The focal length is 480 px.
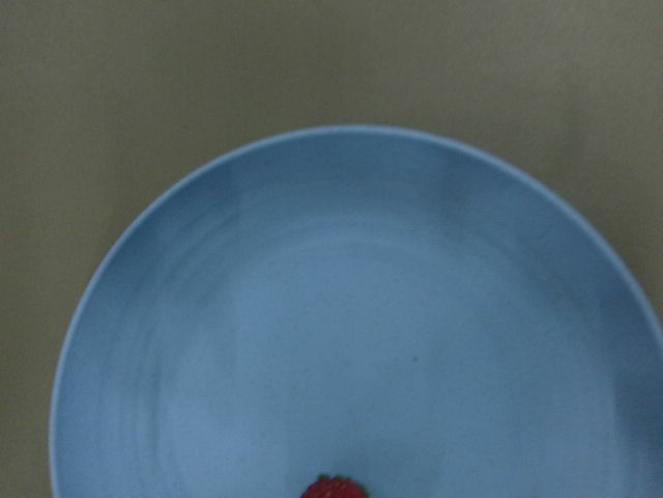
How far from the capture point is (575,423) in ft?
0.564

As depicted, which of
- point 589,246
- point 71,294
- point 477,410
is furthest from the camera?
point 71,294

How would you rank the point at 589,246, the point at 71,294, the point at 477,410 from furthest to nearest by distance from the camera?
the point at 71,294 > the point at 477,410 > the point at 589,246

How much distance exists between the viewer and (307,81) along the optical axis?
20.4 cm

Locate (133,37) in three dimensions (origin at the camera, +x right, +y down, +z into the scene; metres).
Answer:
(-0.091, -0.095, 0.218)

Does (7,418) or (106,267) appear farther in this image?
(7,418)

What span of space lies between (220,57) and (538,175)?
0.470 feet

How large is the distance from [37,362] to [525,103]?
9.42 inches

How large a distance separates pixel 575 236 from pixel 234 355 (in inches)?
5.35

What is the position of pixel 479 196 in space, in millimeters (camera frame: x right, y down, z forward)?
(53, -18, 173)

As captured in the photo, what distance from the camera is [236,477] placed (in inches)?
7.66

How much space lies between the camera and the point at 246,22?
21.0 centimetres

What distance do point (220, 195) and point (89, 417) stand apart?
0.326 ft

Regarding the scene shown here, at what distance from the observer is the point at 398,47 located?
0.199m

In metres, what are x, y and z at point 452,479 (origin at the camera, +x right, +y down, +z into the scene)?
(0.045, 0.088, 0.181)

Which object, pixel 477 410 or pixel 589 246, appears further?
pixel 477 410

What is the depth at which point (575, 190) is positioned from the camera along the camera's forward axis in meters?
0.185

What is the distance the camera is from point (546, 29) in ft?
0.623

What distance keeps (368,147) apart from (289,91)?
5.4 cm

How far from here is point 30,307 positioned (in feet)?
0.721

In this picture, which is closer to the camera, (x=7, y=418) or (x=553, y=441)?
(x=553, y=441)

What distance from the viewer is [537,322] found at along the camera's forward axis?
176 mm

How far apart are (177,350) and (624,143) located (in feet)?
0.637
